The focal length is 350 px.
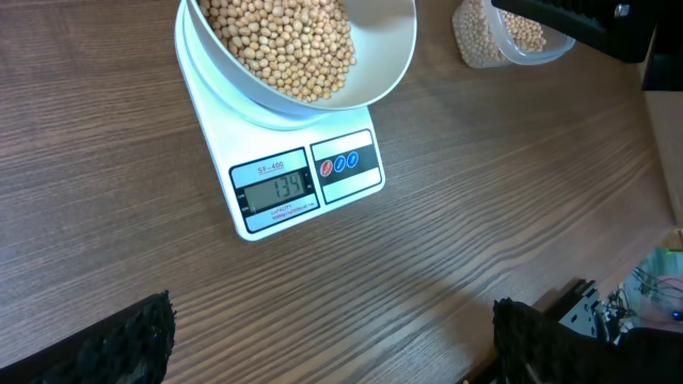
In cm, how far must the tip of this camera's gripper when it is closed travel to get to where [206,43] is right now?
17.9

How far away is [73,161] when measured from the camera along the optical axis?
0.769 feet

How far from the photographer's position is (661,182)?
0.709m

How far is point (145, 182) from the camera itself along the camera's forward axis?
0.255 metres

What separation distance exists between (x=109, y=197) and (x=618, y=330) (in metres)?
0.680

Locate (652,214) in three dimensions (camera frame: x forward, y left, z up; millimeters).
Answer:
(675, -611, -44)

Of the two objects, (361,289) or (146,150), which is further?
(361,289)

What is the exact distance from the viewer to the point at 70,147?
0.769ft

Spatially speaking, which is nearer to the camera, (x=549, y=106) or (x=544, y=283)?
(x=544, y=283)

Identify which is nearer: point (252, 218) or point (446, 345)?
point (252, 218)

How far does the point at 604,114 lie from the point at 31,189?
2.594ft

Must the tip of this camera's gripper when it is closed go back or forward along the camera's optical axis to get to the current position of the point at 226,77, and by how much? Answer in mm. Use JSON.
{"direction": "forward", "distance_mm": 134}

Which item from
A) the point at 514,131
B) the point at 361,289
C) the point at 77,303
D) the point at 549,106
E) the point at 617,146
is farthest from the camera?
the point at 617,146

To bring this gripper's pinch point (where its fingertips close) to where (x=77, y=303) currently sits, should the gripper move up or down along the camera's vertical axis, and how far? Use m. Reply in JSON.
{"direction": "down", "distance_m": 0.040}

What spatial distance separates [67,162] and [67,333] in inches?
4.47

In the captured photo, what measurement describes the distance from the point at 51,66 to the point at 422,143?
1.085 ft

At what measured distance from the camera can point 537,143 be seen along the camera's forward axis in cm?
50.4

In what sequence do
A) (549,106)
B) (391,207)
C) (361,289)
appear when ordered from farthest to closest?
1. (549,106)
2. (391,207)
3. (361,289)

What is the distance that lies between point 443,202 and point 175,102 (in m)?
0.292

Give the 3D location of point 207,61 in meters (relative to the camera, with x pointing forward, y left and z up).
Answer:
(0.245, 0.096, 0.093)

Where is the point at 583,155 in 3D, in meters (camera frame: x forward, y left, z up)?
(0.566, -0.397, 0.062)

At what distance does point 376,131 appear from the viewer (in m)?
0.363

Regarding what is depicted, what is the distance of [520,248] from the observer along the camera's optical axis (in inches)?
18.25

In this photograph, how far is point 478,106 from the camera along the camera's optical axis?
447mm

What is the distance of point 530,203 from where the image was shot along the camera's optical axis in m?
0.484

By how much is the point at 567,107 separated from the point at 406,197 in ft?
1.226

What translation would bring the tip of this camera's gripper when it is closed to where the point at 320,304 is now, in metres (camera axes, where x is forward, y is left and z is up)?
(0.220, 0.019, -0.068)
